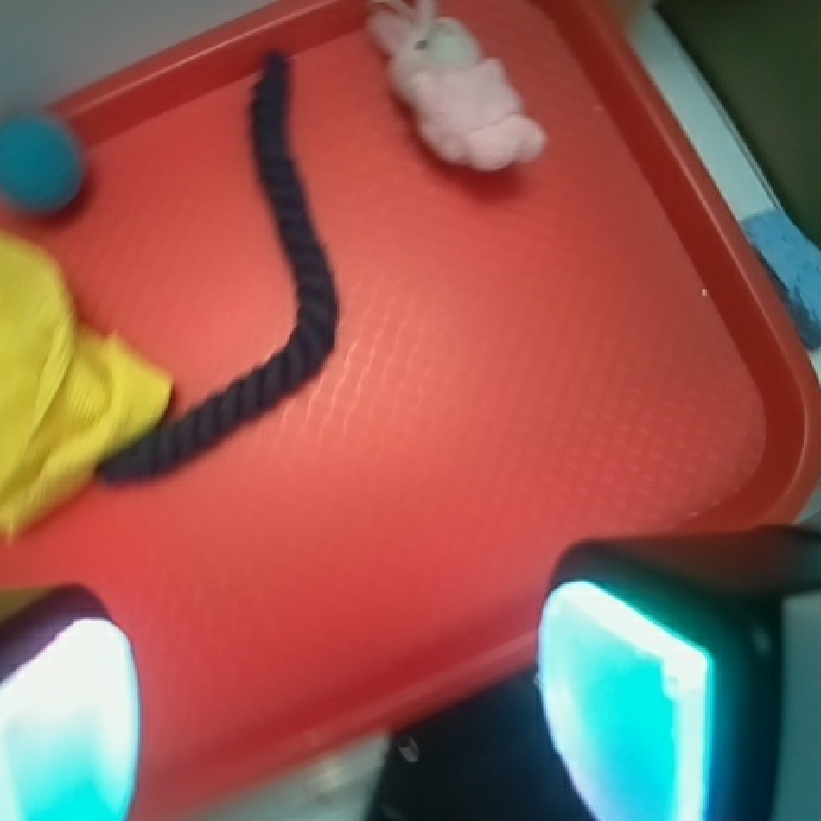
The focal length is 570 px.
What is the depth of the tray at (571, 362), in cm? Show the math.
Physical span: about 30.4 cm
Edge pixels: (131, 69), (446, 700)
Apparent span = sqrt((446 - 131)^2 + (700 - 69)^2) = 705 px
Depth = focal length * physical span / apparent span = 570 * 30.4 / 705 = 24.6 cm
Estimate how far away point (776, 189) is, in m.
0.258
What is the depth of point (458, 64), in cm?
22.7
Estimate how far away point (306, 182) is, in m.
0.256
